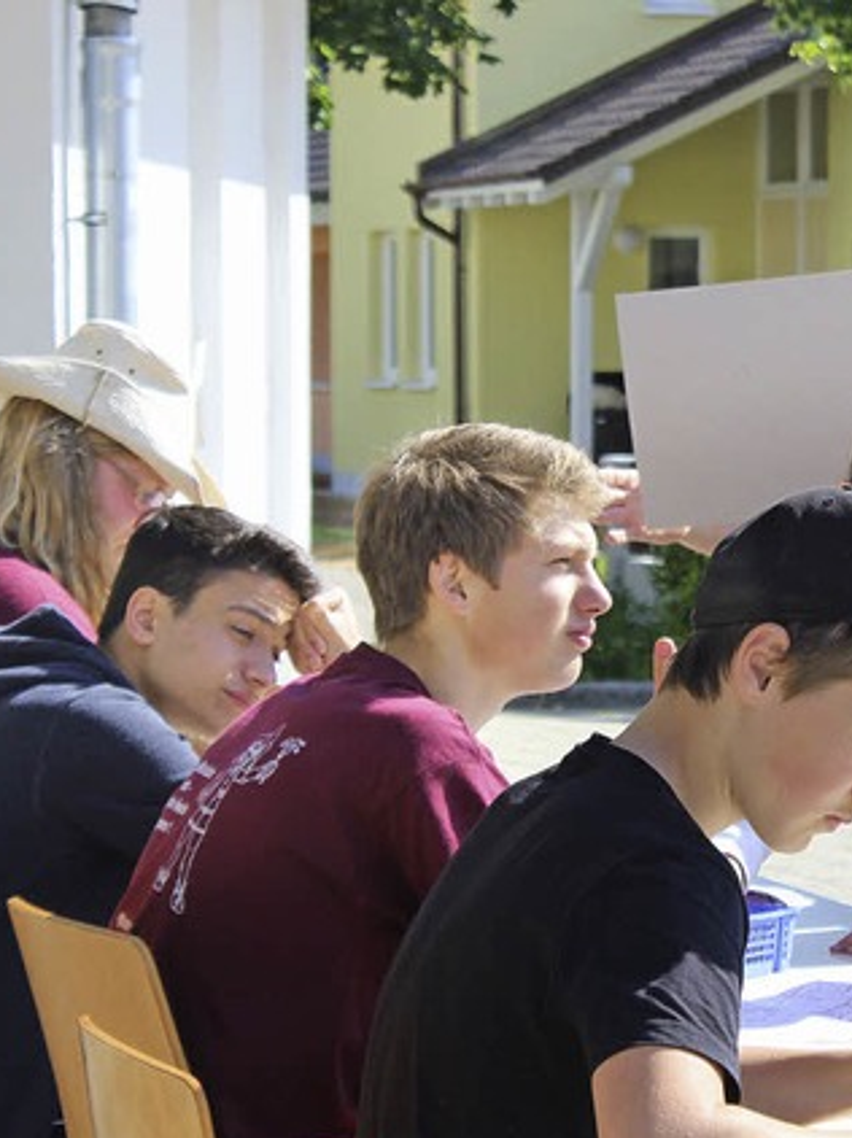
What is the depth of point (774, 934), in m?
3.703
